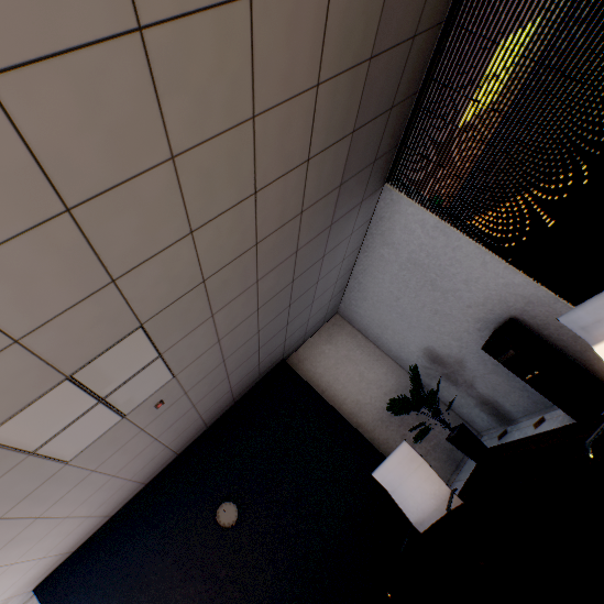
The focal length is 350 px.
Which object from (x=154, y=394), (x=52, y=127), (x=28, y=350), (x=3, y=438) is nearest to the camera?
(x=52, y=127)

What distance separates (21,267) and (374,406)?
508 cm

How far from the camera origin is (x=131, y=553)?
164 inches

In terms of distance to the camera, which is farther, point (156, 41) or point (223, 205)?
point (223, 205)

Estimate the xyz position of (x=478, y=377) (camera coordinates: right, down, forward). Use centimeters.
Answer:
(236, 102, 477)

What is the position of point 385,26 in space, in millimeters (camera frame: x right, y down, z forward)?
(507, -1672, 2170)

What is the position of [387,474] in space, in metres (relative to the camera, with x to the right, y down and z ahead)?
(0.79, 1.59, 3.23)

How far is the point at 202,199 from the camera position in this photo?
76.3 inches

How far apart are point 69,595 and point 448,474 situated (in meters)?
5.00

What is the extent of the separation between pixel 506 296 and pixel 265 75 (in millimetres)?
3209

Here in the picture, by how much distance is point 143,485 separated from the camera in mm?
4468

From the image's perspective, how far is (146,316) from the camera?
223 centimetres

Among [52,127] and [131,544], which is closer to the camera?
[52,127]

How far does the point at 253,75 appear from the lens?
5.45ft

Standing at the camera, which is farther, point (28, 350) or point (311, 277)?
point (311, 277)

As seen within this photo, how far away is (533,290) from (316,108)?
272 cm

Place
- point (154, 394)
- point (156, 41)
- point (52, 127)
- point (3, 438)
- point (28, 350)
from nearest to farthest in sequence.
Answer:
1. point (52, 127)
2. point (156, 41)
3. point (28, 350)
4. point (3, 438)
5. point (154, 394)

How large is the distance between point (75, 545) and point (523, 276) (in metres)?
5.68

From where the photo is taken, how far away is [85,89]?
1178mm

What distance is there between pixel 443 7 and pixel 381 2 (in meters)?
0.85

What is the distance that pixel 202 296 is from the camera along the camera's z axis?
2588mm

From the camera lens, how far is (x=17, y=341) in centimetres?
161

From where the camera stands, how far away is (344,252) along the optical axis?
4.45 metres
